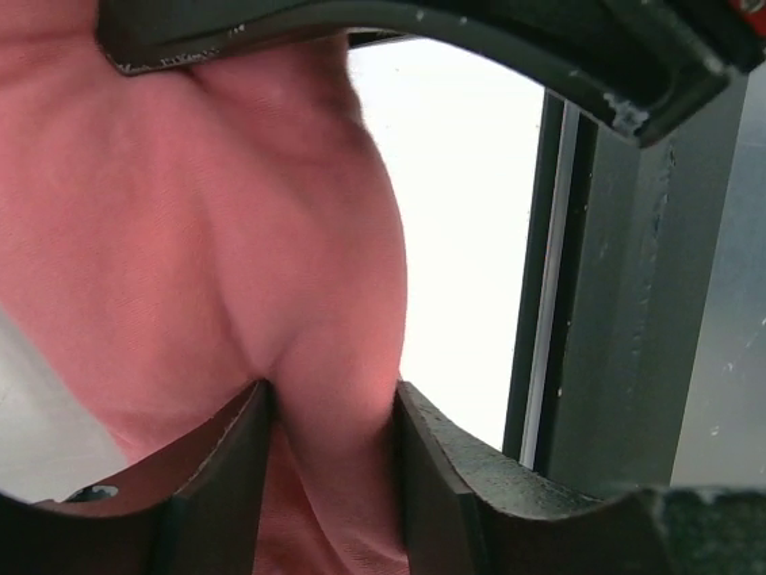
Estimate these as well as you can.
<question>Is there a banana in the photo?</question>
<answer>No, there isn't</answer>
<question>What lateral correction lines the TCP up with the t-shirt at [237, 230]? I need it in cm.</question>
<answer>left 2.2</answer>
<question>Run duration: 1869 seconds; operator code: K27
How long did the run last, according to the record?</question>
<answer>The run lasted 1869 seconds.</answer>
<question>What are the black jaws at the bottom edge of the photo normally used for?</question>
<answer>Gripping and holding things</answer>
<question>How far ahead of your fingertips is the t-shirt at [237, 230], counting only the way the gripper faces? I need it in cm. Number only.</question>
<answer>1.7</answer>
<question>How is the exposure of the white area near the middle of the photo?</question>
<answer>It is very bright and looks overexposed, with almost no detail.</answer>
